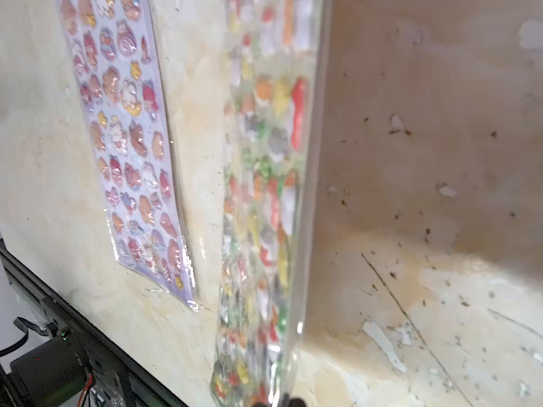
lens-to-pixel column 183, row 381 distance (inches):
11.3
extra camera distance pixel column 45, row 181 compared to pixel column 185, row 333 (inches):
4.1
pixel column 59, row 297 distance from viewpoint (inches):
18.4
pixel column 172, row 25/pixel column 491, row 44 closer to camera:
pixel column 491, row 44
range to pixel column 401, row 272 (inches):
5.1
d(pixel column 172, row 25, pixel column 45, row 181) (inches):
10.4
